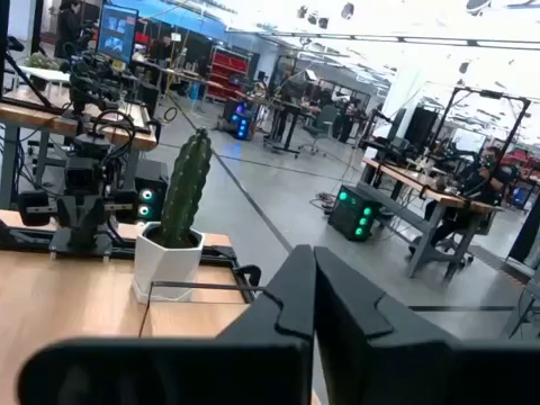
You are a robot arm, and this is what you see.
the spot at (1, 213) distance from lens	0.894 meters
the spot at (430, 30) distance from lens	5.276 meters
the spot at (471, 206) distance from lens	3.257 meters
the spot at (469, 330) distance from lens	2.886 meters
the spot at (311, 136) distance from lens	6.215 meters
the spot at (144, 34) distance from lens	5.141 meters
